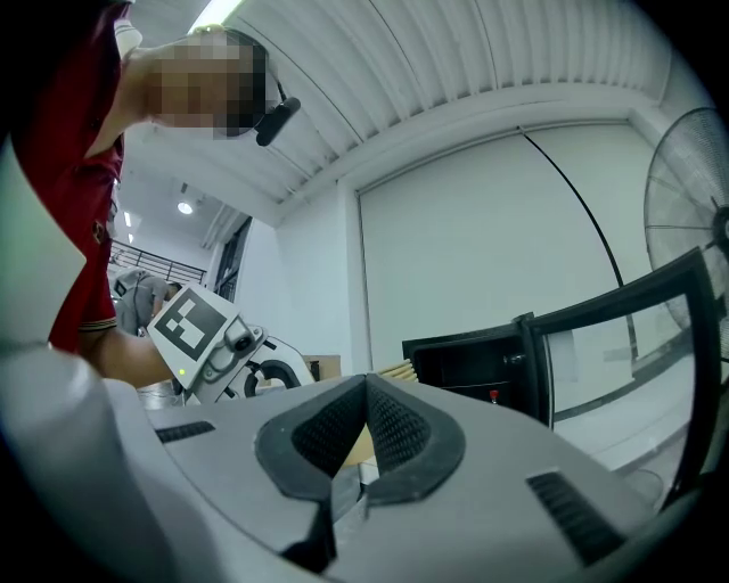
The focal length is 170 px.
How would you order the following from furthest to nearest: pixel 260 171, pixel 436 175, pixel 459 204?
pixel 260 171 > pixel 436 175 > pixel 459 204

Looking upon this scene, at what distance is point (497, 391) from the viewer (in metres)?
0.44

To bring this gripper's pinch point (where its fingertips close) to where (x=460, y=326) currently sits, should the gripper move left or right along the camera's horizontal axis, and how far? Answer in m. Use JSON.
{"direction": "right", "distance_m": 0.585}

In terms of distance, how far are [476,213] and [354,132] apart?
138.3 centimetres

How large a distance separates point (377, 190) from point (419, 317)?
130.5cm

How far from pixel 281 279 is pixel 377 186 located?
1.42m

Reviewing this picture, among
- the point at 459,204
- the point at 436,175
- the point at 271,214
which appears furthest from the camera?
the point at 271,214

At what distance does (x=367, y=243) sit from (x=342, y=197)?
533 mm

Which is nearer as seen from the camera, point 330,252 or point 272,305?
point 330,252

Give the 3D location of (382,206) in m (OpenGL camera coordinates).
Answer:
(0.155, 0.775, -1.511)

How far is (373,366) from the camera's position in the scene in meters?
1.20

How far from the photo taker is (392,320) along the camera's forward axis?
1210 millimetres

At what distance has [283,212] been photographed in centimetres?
207.3

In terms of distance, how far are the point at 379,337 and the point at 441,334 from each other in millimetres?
437

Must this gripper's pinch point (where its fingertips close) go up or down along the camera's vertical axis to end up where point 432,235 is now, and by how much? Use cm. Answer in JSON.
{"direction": "up", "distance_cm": 45.4}

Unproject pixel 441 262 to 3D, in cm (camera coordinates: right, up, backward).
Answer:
(51.8, 18.5, -111.2)

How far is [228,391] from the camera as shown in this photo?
13.1 centimetres

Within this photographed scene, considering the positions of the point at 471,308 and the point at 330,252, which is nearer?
the point at 471,308

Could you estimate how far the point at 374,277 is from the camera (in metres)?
1.38

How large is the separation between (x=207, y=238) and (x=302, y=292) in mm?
6142

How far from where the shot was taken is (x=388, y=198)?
1493mm

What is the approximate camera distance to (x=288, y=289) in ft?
5.39

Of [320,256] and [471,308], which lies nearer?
[471,308]

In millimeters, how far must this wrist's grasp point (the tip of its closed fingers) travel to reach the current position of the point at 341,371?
1108

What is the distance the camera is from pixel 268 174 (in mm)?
1679

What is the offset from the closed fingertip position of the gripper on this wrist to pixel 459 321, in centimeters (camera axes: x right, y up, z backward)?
(58.2, -14.4, -86.0)

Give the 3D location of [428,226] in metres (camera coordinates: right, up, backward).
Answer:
(0.481, 0.483, -1.221)
